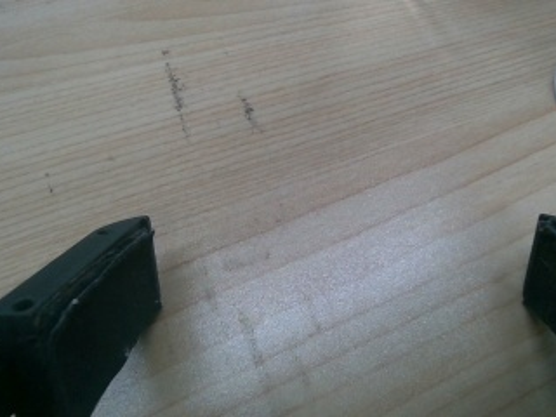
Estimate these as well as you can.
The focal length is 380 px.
nearer the camera? pixel (x=322, y=171) or pixel (x=268, y=33)
[a] pixel (x=322, y=171)
[b] pixel (x=268, y=33)
[a]
nearer the camera? pixel (x=431, y=106) or pixel (x=403, y=270)
[a] pixel (x=431, y=106)
[b] pixel (x=403, y=270)
[b]
Say the depth of pixel (x=405, y=82).
[a] 63 mm
[b] 127 mm
[b]
How far off is pixel (x=289, y=176) from whoever took this picture?
[a] 166 mm
[b] 243 mm
[c] 358 mm
[d] 113 mm
[d]
What's the spatial distance between pixel (x=431, y=106) and pixel (x=289, y=176)?
[a] 54 mm
[b] 117 mm
[c] 556 mm
[d] 255 mm
[a]
What's the camera's distance to pixel (x=240, y=172)?
[a] 114 mm
[b] 80 mm
[a]
